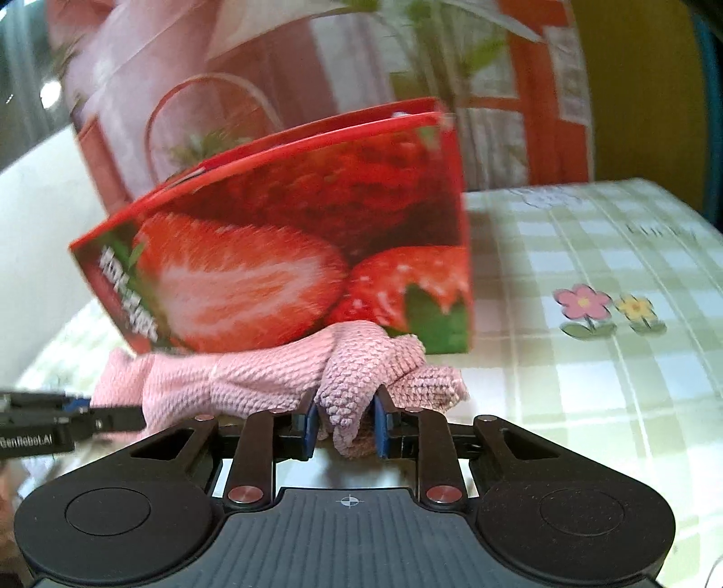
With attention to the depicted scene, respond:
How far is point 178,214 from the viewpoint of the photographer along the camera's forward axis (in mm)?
172

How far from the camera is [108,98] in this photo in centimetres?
58.0

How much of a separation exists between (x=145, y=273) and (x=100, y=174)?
908mm

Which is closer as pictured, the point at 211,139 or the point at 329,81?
the point at 329,81

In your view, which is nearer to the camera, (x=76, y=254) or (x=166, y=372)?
(x=166, y=372)

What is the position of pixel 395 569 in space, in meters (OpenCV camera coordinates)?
(0.007, 0.038, 0.039)

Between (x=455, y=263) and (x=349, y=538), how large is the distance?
0.436ft

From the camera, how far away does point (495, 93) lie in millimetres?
374

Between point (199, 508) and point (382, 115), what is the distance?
1.176 ft

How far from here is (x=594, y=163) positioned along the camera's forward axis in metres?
0.368

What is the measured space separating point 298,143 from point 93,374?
1.098 ft

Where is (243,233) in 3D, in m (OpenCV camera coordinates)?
(-0.054, -0.043, 0.170)

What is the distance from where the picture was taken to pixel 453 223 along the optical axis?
141 mm

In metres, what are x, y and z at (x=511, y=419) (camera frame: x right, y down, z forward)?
(0.080, 0.051, 0.143)

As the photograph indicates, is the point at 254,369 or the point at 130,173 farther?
the point at 130,173

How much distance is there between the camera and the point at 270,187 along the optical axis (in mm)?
150

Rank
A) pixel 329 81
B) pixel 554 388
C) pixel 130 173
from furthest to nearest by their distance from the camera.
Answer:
pixel 130 173, pixel 329 81, pixel 554 388

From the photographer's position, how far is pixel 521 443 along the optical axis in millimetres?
74

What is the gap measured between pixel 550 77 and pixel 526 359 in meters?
0.435

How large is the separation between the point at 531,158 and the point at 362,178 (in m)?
0.424

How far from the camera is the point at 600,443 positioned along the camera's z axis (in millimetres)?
113

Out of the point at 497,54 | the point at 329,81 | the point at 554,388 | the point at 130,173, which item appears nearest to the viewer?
the point at 554,388

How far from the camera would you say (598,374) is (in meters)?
0.141
